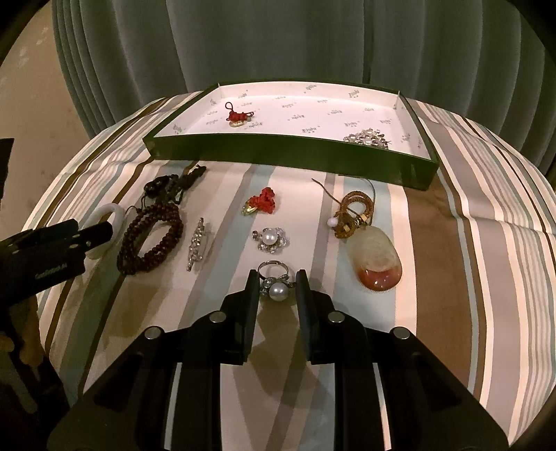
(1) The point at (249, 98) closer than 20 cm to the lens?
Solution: No
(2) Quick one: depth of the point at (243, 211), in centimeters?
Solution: 16.9 cm
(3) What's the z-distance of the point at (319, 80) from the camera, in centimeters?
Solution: 29.1 cm
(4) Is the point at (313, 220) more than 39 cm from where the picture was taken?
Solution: No
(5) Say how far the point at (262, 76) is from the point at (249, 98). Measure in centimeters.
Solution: 39.0 cm
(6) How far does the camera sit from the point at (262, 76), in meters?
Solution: 0.602 m
